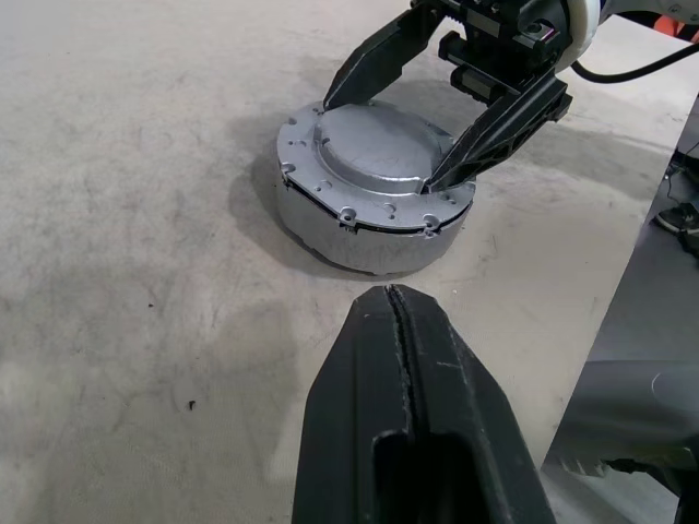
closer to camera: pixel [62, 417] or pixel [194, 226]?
Pixel [62, 417].
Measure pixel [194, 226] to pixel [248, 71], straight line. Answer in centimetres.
14.9 cm.
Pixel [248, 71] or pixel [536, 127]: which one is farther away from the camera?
Pixel [248, 71].
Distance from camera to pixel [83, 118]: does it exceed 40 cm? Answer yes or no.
No.
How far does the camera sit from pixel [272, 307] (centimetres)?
17.8 cm.
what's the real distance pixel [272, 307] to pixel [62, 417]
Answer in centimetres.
7.9 cm.
